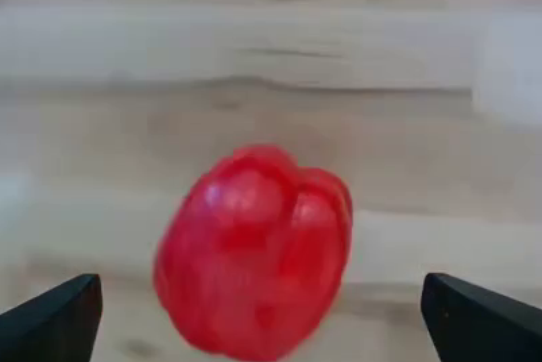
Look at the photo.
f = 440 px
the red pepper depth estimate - 6 inches
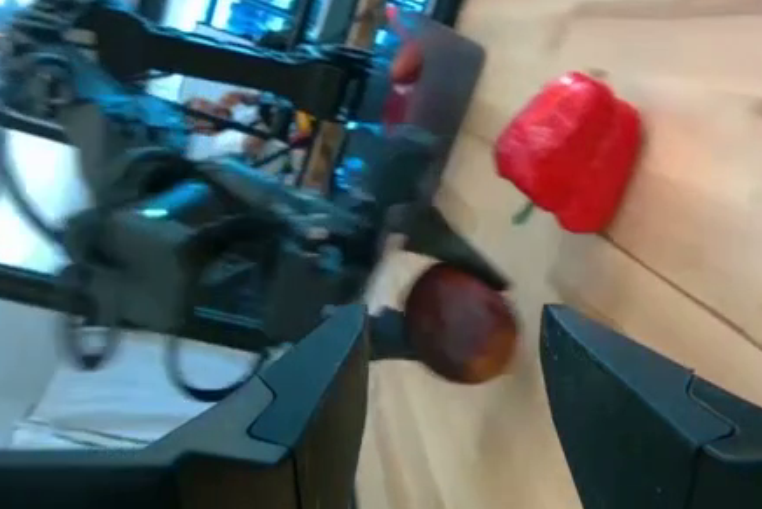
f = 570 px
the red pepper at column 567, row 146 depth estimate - 11 inches
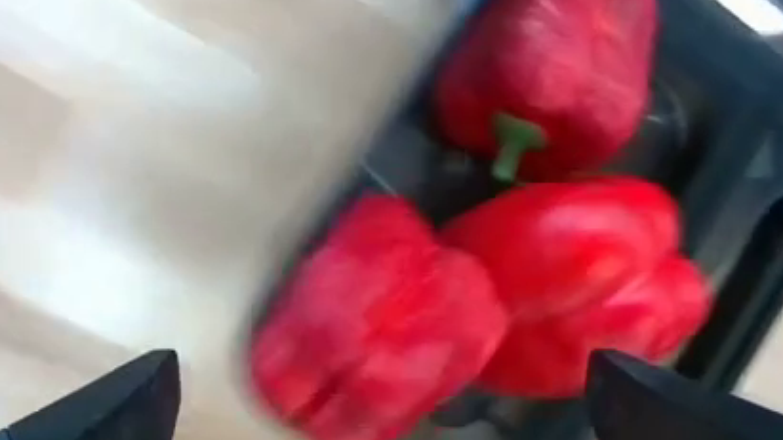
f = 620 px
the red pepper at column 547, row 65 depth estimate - 8 inches
